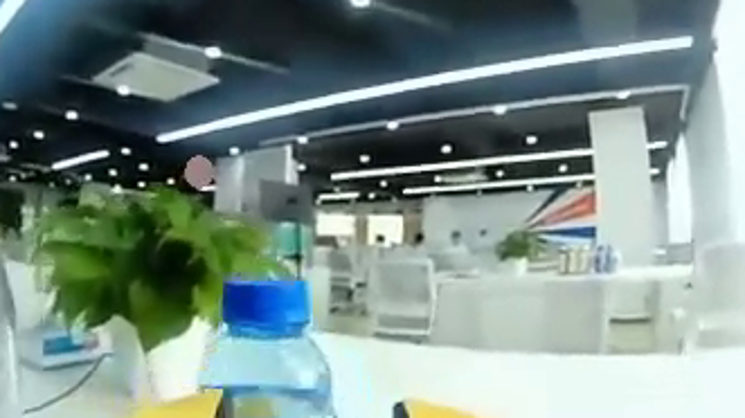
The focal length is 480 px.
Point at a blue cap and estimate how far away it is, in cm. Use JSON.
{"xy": [273, 306], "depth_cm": 19.6}
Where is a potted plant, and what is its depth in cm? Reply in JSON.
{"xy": [138, 266], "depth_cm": 57.0}
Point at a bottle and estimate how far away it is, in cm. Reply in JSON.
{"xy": [266, 362], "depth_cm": 18.7}
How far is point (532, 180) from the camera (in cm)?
460.6
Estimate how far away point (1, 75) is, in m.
3.95
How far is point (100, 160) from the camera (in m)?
4.73
